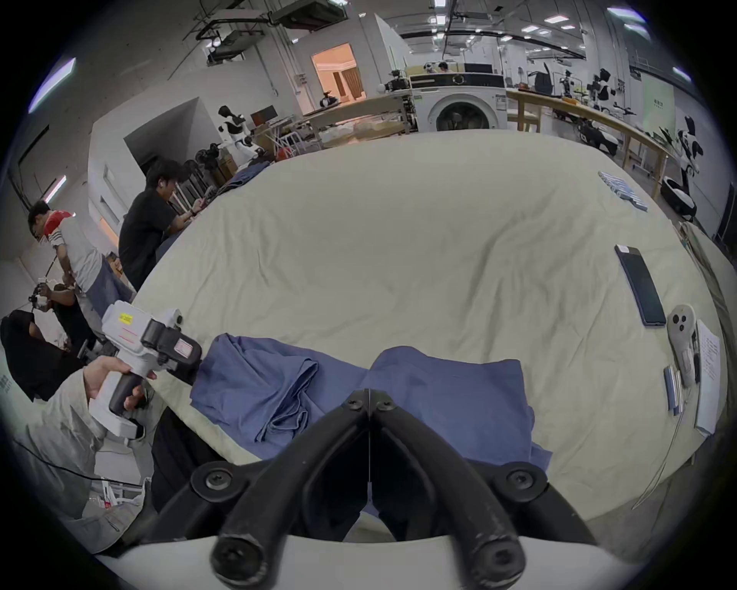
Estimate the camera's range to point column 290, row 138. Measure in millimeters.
3442 mm
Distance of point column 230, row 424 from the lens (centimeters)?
20.0 cm
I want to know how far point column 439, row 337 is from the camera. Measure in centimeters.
24.4 cm
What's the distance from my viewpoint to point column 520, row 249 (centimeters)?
28.0 cm
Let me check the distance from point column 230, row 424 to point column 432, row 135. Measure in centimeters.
104.9 cm
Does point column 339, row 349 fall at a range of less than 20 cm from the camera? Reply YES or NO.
NO
